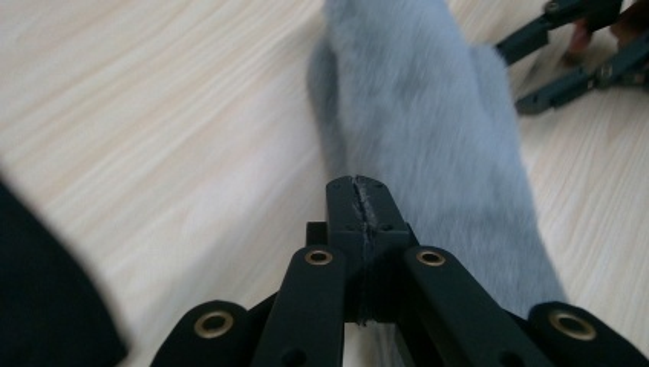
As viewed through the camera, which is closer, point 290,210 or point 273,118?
point 290,210

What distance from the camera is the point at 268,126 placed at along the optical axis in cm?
21.1

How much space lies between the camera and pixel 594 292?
0.196 meters

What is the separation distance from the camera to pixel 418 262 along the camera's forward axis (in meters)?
0.071

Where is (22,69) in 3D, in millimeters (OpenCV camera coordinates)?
(-187, -71, 204)

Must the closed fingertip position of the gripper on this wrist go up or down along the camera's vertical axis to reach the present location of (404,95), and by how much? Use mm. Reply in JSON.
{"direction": "up", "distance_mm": 53}

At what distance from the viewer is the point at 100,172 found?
0.186 m

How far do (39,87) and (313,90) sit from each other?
16.8 cm

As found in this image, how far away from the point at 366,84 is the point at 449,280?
0.431 feet

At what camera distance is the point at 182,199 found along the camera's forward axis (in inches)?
7.31

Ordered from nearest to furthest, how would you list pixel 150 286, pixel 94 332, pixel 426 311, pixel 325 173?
1. pixel 426 311
2. pixel 94 332
3. pixel 150 286
4. pixel 325 173

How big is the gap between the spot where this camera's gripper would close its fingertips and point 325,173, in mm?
91

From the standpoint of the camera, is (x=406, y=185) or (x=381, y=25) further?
(x=381, y=25)

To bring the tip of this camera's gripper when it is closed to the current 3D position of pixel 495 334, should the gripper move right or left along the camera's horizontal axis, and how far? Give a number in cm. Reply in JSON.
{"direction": "right", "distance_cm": 1.7}

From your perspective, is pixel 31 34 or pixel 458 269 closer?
pixel 458 269

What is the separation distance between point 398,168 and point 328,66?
10.5cm

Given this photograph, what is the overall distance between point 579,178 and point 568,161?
13mm

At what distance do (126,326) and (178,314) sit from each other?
0.95 inches

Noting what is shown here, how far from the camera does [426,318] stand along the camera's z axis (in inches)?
2.43

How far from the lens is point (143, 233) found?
0.176 metres

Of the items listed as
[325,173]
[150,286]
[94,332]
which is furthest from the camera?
[325,173]

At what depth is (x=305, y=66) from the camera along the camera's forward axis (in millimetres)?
233

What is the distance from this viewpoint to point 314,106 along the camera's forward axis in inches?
8.70

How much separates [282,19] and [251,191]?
140 millimetres

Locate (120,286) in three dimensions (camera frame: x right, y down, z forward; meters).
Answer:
(-0.103, 0.052, 0.165)

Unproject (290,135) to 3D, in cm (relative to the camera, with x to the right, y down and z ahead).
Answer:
(-2.2, -3.1, 21.0)

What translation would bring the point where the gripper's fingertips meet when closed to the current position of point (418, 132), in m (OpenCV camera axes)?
(0.036, -0.033, 0.049)
